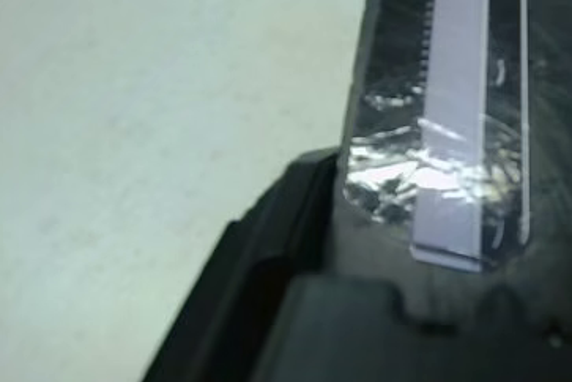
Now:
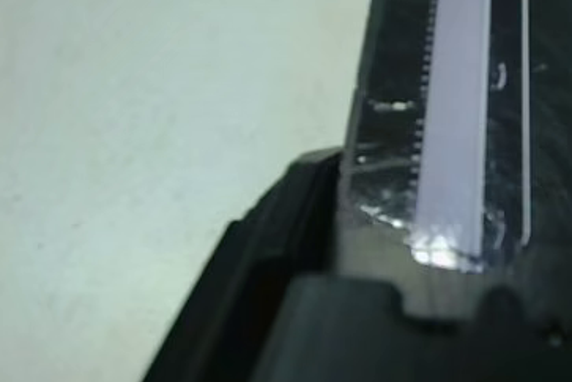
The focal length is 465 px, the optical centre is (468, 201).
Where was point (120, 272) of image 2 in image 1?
[181, 109]
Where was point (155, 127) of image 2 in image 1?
[220, 16]
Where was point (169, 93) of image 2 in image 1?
out of view
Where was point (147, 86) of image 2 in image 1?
out of view
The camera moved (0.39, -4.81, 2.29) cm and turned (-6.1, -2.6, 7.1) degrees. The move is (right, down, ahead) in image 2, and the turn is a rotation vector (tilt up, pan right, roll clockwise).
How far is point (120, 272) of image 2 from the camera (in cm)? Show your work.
In image 1: (181, 109)
Lens distortion: small
Corrected for the turn = (181, 109) rotated by (6.1, 2.6, -7.1) degrees = (191, 95)
Disparity in y = 95 - 272 = -177 px
Pixels from centre = 95 - 201 = -106 px
Depth = (focal length * move down - pixels from centre * move ahead) / disparity = (465 * (-4.81) - (-106) * 2.29) / (-177) = (-2236.65 - (-242.74)) / (-177) = -1993.91 / (-177) = 11.3 cm
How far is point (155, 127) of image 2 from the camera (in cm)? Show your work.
In image 1: (220, 16)
Lens distortion: small
Corrected for the turn = (220, 16) rotated by (6.1, 2.6, -7.1) degrees = (212, -6)
Disparity in y = -6 - 127 = -133 px
Pixels from centre = -6 - 201 = -207 px
Depth = (focal length * move down - pixels from centre * move ahead) / disparity = (465 * (-4.81) - (-207) * 2.29) / (-133) = (-2236.65 - (-474.03)) / (-133) = -1762.62 / (-133) = 13.3 cm
